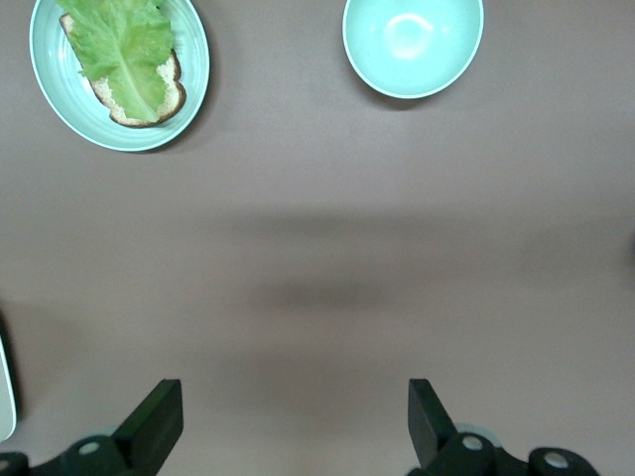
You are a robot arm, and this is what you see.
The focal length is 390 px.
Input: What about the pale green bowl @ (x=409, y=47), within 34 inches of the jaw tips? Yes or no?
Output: Yes.
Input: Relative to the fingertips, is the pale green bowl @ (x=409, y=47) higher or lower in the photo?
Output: Higher.
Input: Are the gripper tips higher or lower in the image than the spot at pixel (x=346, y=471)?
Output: Higher.
